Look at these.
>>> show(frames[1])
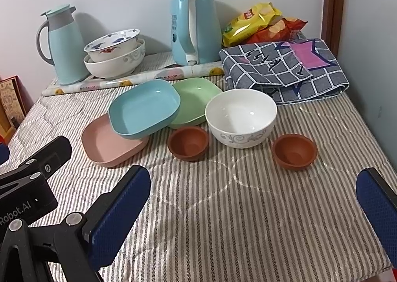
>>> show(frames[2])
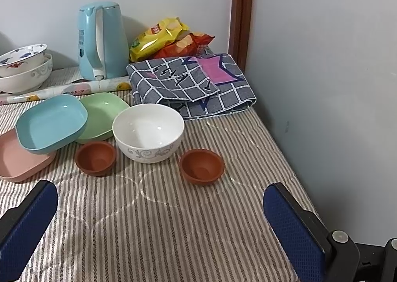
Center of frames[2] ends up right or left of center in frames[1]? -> right
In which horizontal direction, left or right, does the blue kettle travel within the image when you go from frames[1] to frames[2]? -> left
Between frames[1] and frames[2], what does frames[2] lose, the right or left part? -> left
